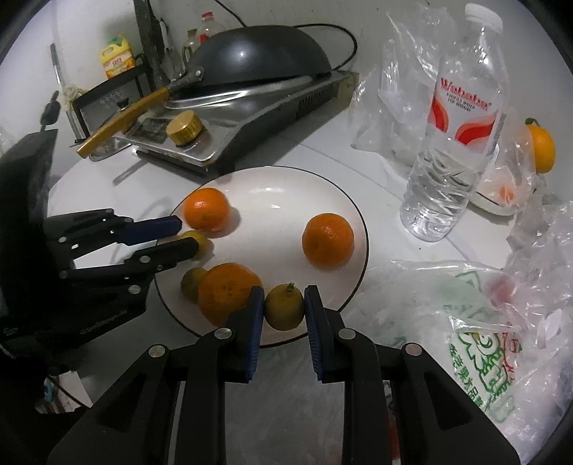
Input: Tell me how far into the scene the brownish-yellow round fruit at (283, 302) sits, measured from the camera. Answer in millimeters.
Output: 108
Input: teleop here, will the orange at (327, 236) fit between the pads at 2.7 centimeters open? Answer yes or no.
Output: No.
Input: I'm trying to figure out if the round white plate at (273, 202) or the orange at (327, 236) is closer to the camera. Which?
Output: orange
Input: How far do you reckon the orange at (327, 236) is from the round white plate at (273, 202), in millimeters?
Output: 89
